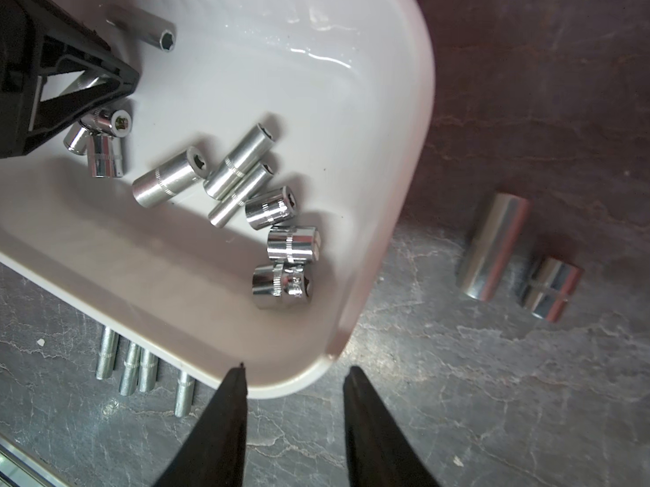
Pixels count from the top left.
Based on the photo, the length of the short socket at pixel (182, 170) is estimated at 5.2 cm.
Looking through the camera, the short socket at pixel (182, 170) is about 17.9 cm away.
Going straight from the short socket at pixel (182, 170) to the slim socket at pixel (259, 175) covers 4.7 cm.
